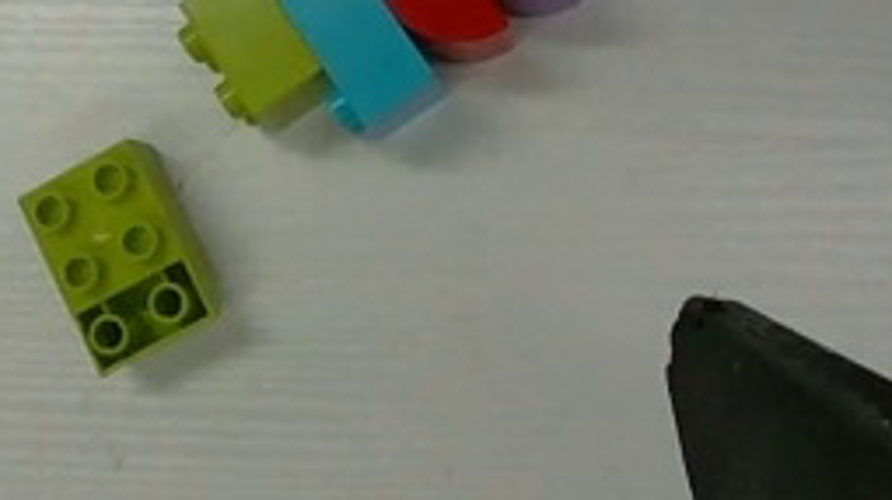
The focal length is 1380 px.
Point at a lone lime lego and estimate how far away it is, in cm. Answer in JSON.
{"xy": [120, 253], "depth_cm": 32.0}
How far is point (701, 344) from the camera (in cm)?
14.0
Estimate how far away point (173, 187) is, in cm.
33.8
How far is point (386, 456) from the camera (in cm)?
32.1
